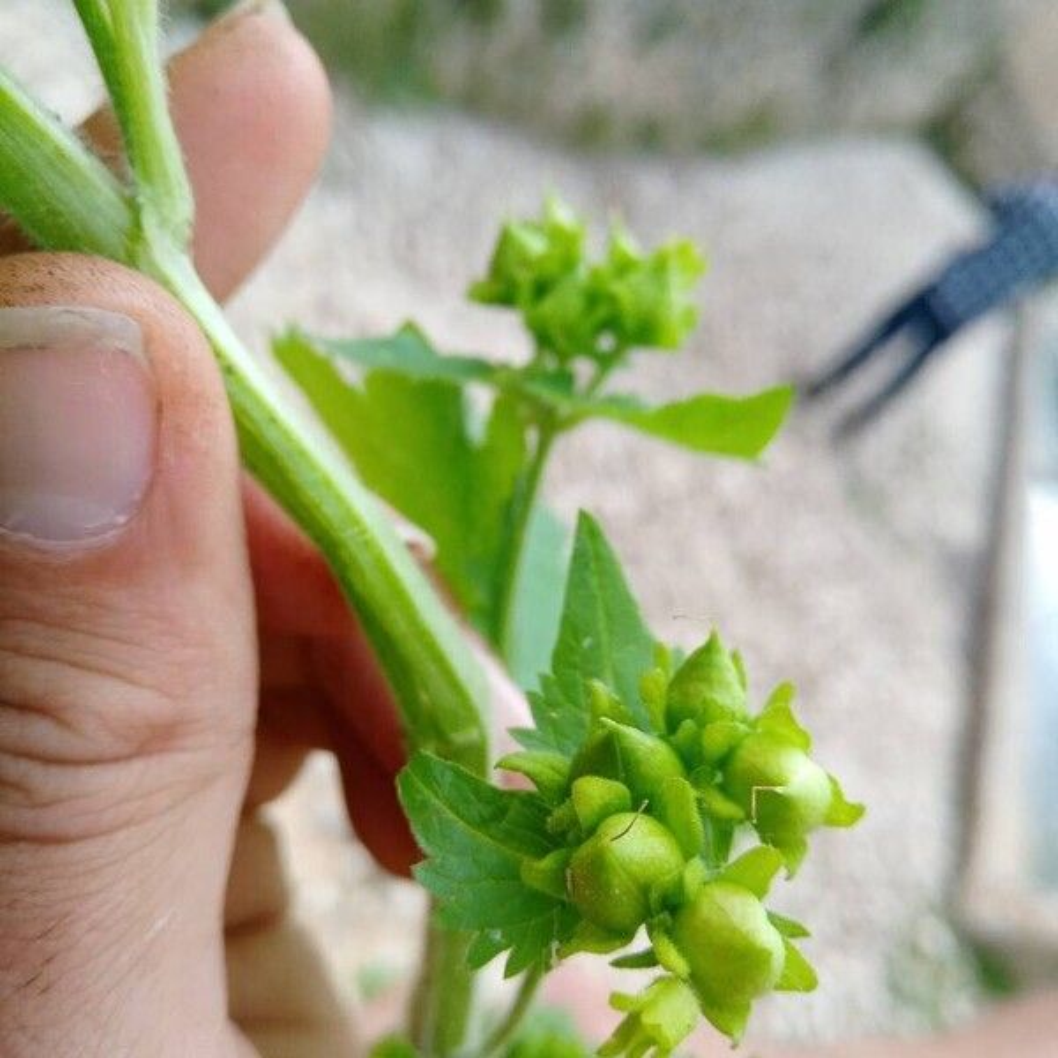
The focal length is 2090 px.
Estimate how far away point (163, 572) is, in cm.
17.0
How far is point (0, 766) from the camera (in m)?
0.166
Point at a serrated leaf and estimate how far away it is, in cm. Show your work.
Pixel: (424, 455)
Edge pixels: (304, 335), (498, 600)
Size in pixels = √((498 - 304)² + (600 - 335)²) = 328 px
Real size ≈ 3.4 cm
Distance from the camera = focal length · real size / size in pixels = 2090 · 3.4 / 328 = 21.7 cm
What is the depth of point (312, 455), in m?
0.173
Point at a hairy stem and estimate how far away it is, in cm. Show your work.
Pixel: (521, 538)
Edge pixels: (499, 655), (547, 418)
Size in pixels = √((547 - 499)² + (655 - 418)²) = 242 px
Real size ≈ 2.4 cm
Distance from the camera = focal length · real size / size in pixels = 2090 · 2.4 / 242 = 20.7 cm
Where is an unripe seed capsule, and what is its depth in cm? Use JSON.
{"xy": [623, 871], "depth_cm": 14.8}
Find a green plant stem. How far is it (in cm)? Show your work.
Pixel: (353, 547)
Edge pixels: (163, 258), (484, 773)
Size in pixels = √((484 - 163)² + (773 - 258)²) = 607 px
Real size ≈ 5.1 cm
Distance from the camera = focal length · real size / size in pixels = 2090 · 5.1 / 607 = 17.6 cm
